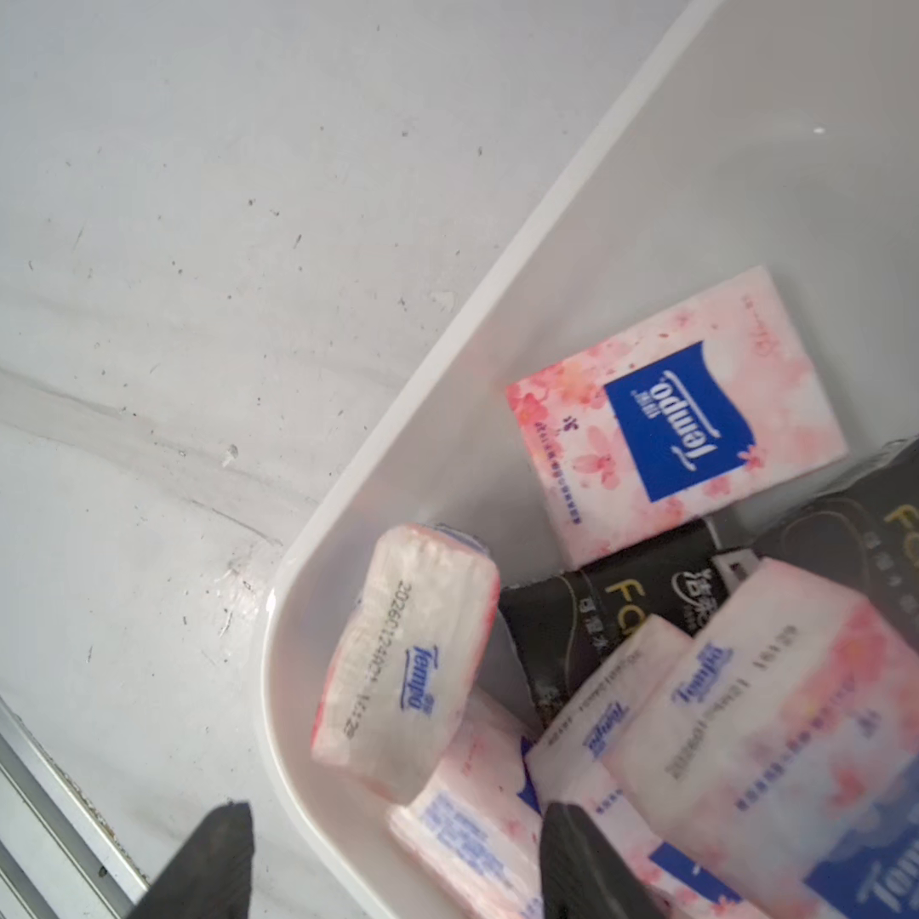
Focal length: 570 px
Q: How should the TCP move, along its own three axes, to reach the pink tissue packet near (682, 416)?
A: Right by 75 mm; up by 41 mm; forward by 86 mm
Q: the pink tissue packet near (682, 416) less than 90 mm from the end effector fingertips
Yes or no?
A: No
